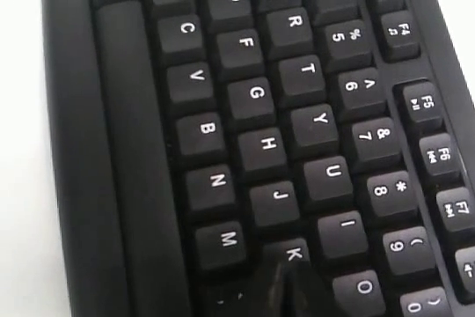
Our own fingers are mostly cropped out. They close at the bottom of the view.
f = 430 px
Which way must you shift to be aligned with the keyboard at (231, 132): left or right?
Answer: left
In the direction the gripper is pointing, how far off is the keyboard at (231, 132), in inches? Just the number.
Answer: 1.7
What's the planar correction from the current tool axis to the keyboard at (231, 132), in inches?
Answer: left: 0.7 / up: 1.6
